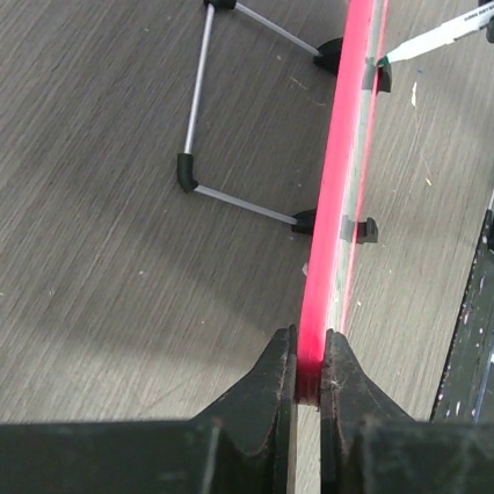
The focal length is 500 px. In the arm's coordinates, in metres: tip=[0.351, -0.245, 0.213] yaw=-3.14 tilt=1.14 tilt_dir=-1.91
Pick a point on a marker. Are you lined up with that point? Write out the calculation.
Marker: pixel (466, 23)
Going straight down, the gripper lands at: (118, 350)
Offset right in the image: about 0.102 m
Offset up in the image: about 0.156 m
Image right, in the arm's axes = (cos(yaw), sin(yaw)) = (cos(-3.14), sin(-3.14)) = (-1.000, -0.002)
Image up, in the arm's axes = (-sin(yaw), cos(yaw)) = (0.002, -1.000)
Move = offset right * image right + offset up * image up = 0.102 * (-1.000, -0.002) + 0.156 * (0.002, -1.000) = (-0.102, -0.156) m
Goal = tip + move = (0.351, -0.245) + (-0.102, -0.156) = (0.249, -0.401) m
Distance to move = sqrt((-0.102)^2 + (-0.156)^2) = 0.186 m
Lined up (within 0.02 m)? 0.186 >= 0.02, so no
